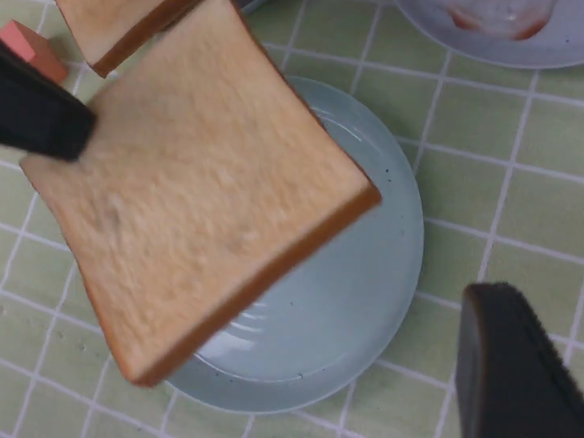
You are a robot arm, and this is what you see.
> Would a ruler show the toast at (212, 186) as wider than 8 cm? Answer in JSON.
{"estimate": true}
